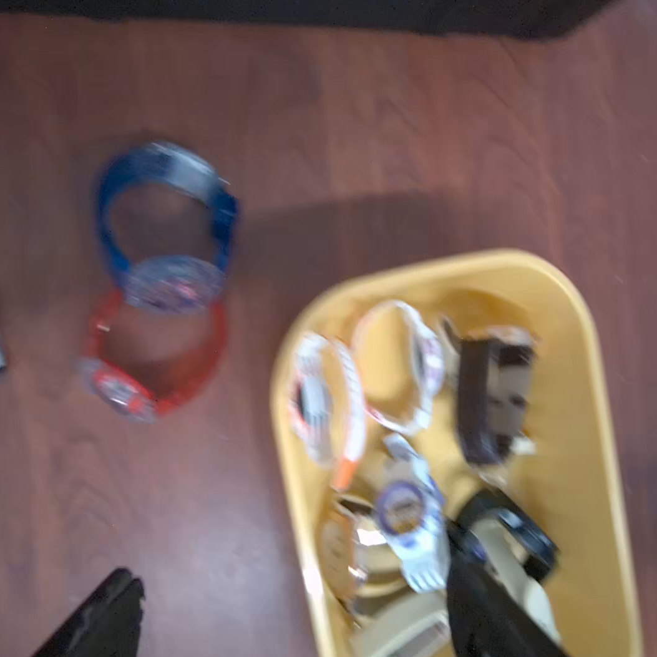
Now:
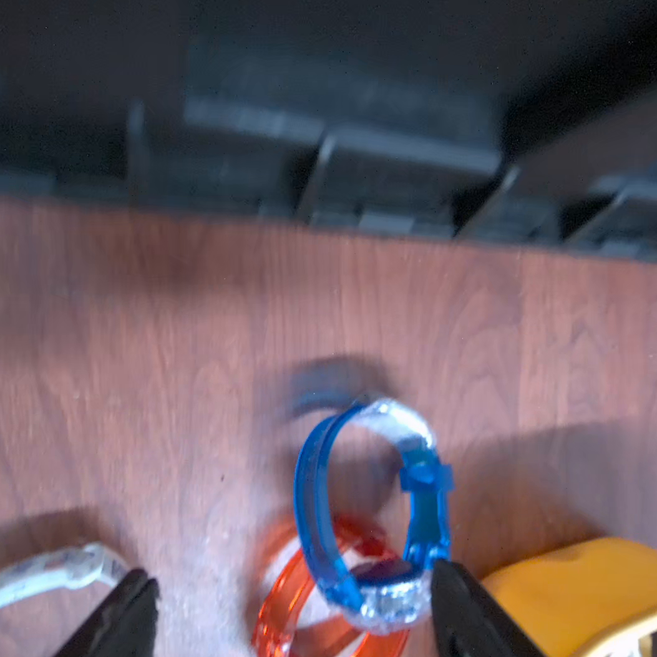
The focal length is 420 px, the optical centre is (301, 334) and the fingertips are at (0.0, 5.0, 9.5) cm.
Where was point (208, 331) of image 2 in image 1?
[26, 117]
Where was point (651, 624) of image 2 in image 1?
[401, 279]
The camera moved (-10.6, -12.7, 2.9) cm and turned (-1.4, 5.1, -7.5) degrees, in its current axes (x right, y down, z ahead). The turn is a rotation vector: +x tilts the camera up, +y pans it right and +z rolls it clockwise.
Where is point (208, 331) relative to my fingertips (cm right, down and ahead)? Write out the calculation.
Same point in image 1: (26, 117)
Lens distortion: small
Without the rotation = (26, 117) rotated by (1.4, -5.1, 7.5) degrees = (-1, 50)
Disparity in y = 50 − 331 = -281 px
Pixels from centre = 50 − 334 = -284 px
Depth = (focal length × move down − pixels from centre × move ahead) / disparity = (420 × (-12.7) − (-284) × 2.9) / (-281) = (-5334 − (-823.6)) / (-281) = -4510.4 / (-281) = 16.1 cm
Right of the camera = (x − centre x) × depth / focal length = (208 − 301) × 16.1 / 420 = -3.6 cm
Down from the camera = (y − centre y) × depth / focal length = (331 − 334) × 16.1 / 420 = -0.1 cm
From the fingertips = (right, down, depth) − fingertips = (-3.6, -0.1, 16.1) − (0.0, 5.0, 9.5) = (-3.6, -5.1, 6.6) cm
Is that point where the fingertips would close? no
